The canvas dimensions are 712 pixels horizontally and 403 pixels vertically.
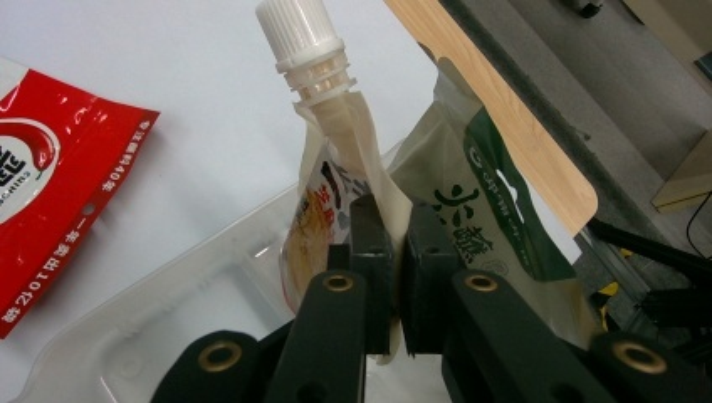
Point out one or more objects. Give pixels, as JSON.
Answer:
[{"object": "spouted pouch", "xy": [336, 168]}]

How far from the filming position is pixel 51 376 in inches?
8.13

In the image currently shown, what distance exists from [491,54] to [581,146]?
0.452 metres

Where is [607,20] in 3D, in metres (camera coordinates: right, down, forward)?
(1.073, -0.767, 1.542)

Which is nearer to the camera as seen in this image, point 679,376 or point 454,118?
point 679,376

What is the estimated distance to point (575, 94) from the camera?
1.337 m

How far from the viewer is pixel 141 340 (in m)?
0.224

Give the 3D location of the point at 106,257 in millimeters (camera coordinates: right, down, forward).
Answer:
(-160, 37, 234)

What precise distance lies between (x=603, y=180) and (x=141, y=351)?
1.424m

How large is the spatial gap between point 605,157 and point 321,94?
1490 mm

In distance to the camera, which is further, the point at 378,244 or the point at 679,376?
the point at 378,244

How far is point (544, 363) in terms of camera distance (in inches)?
1.97

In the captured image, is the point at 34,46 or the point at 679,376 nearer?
the point at 679,376

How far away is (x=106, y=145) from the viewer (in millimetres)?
245

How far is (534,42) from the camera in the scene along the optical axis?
1.369 m

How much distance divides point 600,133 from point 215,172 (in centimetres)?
145.1

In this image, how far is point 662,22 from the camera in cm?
101.4

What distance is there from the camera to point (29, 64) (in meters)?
0.259
